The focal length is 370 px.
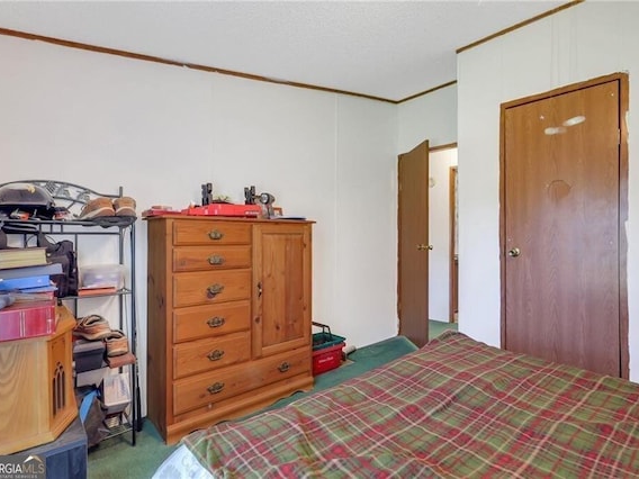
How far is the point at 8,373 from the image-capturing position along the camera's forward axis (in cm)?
129

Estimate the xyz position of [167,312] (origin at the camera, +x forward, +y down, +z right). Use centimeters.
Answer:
(209, 41, -85)

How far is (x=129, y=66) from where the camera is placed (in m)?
2.43

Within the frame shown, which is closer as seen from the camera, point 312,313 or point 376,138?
point 312,313

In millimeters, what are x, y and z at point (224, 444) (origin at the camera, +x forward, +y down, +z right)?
(908, 503, -231)

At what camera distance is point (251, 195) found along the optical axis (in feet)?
8.90

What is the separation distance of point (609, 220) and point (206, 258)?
2.27 metres

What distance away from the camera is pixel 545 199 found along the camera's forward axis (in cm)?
216

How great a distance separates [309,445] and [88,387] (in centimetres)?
186

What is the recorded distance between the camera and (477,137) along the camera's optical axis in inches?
98.6

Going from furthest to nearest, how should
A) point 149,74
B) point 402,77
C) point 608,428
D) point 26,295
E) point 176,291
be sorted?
point 402,77, point 149,74, point 176,291, point 26,295, point 608,428

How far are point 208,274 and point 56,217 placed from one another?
82 cm

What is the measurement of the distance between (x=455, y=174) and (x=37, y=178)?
426cm

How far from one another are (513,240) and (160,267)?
85.8 inches

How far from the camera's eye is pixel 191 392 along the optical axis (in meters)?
2.15

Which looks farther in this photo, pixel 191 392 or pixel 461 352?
pixel 191 392

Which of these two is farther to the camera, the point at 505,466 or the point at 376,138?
the point at 376,138

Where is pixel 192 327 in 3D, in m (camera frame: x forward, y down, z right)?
(2.15, 0.51, -0.73)

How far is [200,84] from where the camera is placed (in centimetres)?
268

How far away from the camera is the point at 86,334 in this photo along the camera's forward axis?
2.03 m

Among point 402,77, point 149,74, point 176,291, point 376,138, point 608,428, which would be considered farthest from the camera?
point 376,138

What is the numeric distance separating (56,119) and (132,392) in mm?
1660

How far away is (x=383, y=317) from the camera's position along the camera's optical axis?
147 inches
